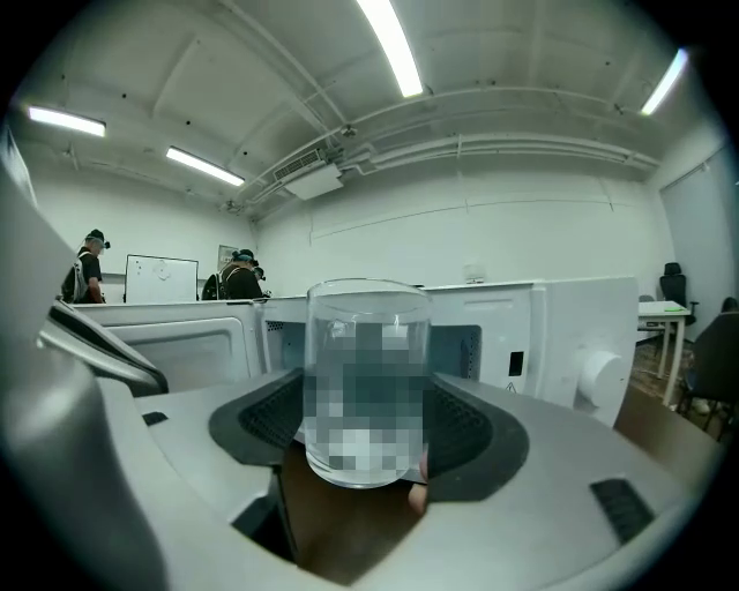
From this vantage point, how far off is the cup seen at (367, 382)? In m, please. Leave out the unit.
0.07

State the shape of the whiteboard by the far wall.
Rectangular

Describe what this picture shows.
A gripper with dark textured pads holds a clear container in front of an open white appliance that looks like a microwave, in a white-walled room with a few people in the background.

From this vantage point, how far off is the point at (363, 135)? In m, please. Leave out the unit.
1.98

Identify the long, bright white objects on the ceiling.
They are ceiling light fixtures.

